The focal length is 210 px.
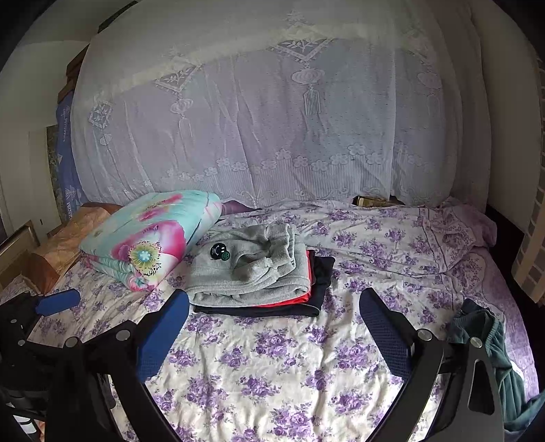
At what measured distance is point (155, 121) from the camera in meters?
0.66

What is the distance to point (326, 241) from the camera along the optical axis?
1.859 feet

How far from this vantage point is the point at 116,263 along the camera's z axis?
47.5cm

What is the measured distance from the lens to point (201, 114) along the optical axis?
64.0 cm

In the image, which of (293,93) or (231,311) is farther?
(293,93)

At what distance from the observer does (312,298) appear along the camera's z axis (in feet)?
1.40

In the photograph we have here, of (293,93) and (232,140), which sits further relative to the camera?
(232,140)

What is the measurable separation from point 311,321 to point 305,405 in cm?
18.2

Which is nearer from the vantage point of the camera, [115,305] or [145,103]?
[115,305]

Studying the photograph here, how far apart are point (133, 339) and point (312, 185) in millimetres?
625

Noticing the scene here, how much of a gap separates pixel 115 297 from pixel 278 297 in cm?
44.1

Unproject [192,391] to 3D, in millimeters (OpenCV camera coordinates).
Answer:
(-139, 289, 257)

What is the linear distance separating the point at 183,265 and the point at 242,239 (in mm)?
240

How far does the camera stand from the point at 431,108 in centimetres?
43.3

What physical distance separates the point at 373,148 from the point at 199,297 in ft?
1.90

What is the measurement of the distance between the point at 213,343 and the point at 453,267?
2.159 feet

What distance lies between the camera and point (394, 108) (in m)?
0.47

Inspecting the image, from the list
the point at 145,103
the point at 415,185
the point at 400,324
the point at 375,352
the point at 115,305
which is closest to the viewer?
the point at 400,324

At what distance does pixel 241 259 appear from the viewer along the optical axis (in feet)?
1.36

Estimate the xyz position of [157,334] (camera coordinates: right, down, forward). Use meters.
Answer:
(-0.050, 0.049, 0.073)

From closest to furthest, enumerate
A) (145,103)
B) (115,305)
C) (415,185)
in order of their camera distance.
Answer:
1. (115,305)
2. (415,185)
3. (145,103)

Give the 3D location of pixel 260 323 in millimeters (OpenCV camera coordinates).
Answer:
(-24, 208, 395)

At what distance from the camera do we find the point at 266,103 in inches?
23.20
